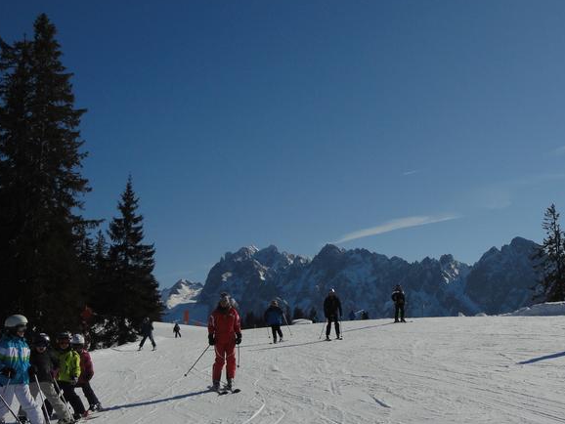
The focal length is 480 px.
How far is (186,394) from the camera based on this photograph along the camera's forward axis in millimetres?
10175

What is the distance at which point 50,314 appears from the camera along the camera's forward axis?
19492mm

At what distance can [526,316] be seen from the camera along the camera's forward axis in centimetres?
2338

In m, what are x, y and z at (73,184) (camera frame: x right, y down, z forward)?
(-9.40, -1.17, 22.47)

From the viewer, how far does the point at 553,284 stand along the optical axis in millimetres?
47085

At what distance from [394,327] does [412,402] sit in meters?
15.0

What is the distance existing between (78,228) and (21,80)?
6849 millimetres

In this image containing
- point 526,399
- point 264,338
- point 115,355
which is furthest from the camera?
point 264,338

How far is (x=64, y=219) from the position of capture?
2153 cm

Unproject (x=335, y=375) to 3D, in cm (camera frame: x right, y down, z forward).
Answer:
(124, 377, 1063)

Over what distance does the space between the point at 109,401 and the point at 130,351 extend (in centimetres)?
1240

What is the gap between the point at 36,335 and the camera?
844cm

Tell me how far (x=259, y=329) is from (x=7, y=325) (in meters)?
22.4

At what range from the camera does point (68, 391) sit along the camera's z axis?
867 centimetres

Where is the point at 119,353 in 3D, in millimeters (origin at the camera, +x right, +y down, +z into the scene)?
(-6917, 6130, 20648)

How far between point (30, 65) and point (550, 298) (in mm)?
48424

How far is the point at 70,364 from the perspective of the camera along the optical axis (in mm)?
8826

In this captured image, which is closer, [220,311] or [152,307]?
[220,311]

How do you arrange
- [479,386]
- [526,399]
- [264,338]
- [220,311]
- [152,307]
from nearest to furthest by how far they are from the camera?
[526,399]
[479,386]
[220,311]
[264,338]
[152,307]

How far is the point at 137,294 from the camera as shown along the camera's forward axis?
36417 mm

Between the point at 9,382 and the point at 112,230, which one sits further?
the point at 112,230

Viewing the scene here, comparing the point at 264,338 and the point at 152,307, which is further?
the point at 152,307

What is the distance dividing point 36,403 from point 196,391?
136 inches
